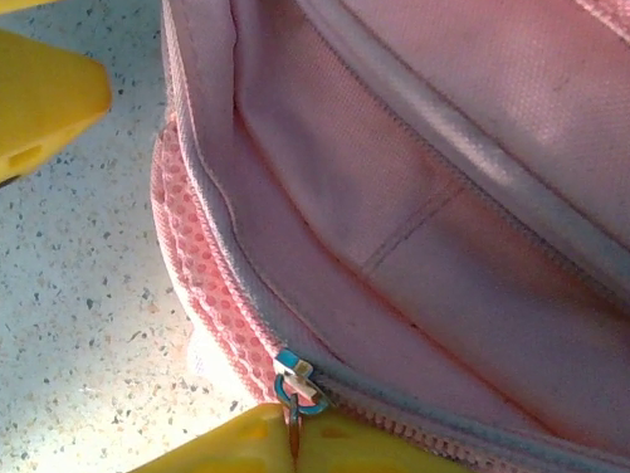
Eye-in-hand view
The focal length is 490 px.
<question>How far is pixel (206, 96) from me, looking through this camera? Use inches.</question>
<answer>approximately 4.9 inches</answer>
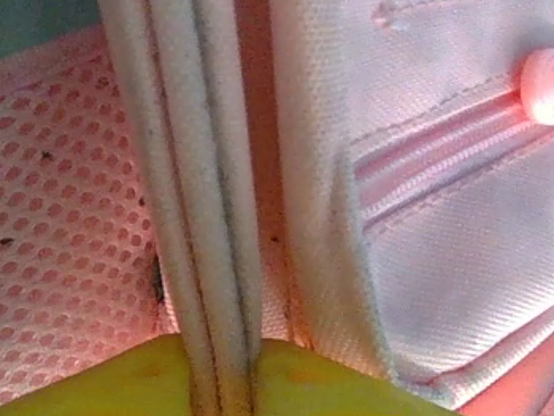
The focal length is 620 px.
<question>How far is pixel (211, 0) from me, looking through this camera? Use inches.</question>
<answer>approximately 2.8 inches</answer>
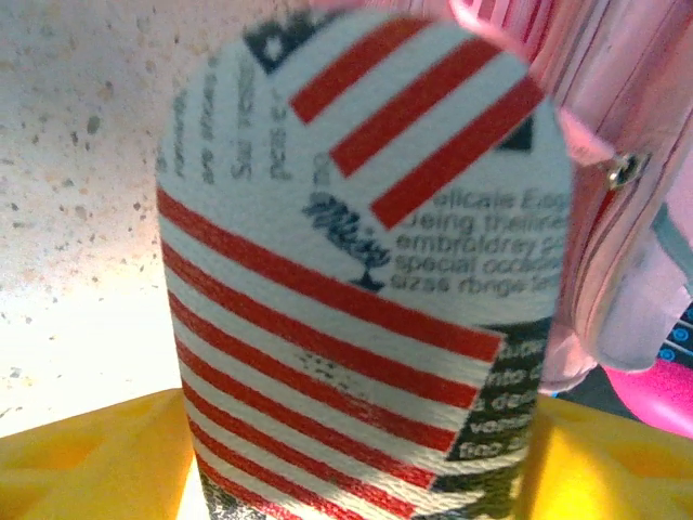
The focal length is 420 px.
<question>How far is pixel (341, 418) from me, looking through this camera? Use inches.</question>
<answer>approximately 2.6 inches</answer>
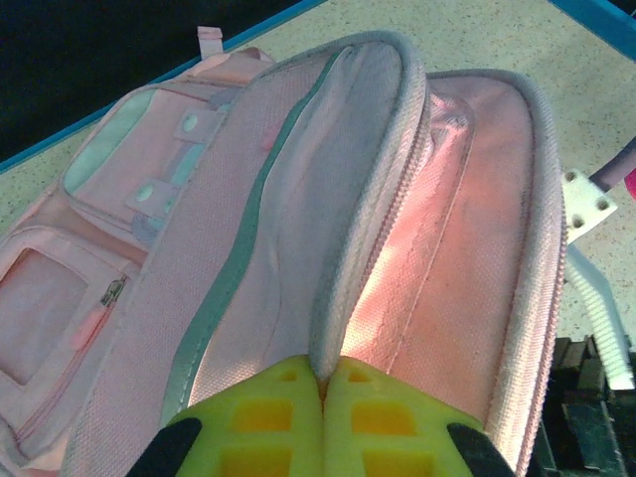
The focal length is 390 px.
<question>How far is pixel (489, 20) from me, looking through this camera? Use inches.</question>
<answer>approximately 18.0 inches</answer>
